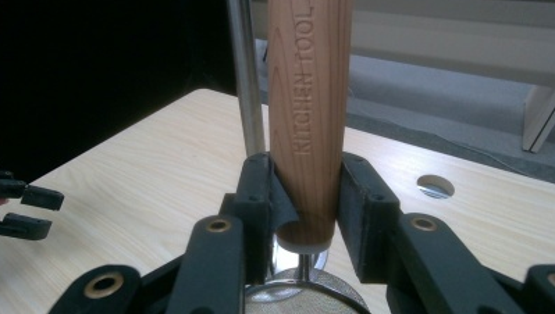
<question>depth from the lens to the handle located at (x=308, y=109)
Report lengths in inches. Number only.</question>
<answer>3.5</answer>
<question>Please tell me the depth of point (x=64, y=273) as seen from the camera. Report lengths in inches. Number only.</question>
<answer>13.9</answer>
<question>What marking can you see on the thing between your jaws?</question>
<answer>The words "KITCHEN TOOL" are marked along its length.</answer>
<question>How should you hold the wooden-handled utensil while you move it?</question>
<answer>Keep a firm, steady grip on the handle and move slowly so that its metal end doesn't knock against anything.</answer>
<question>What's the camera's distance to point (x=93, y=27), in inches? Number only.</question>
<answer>44.5</answer>
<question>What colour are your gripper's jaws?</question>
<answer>Black</answer>
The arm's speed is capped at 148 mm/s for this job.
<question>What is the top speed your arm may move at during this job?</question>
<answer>Your arm may move at up to 148 mm/s.</answer>
